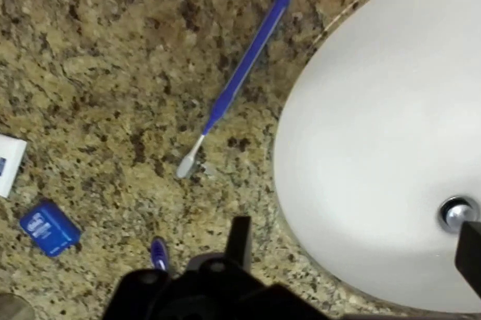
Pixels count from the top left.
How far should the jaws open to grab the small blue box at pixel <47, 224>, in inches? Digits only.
2.1
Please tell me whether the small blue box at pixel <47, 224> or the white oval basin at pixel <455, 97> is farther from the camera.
small blue box
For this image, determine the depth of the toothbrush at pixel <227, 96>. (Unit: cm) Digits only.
34.1
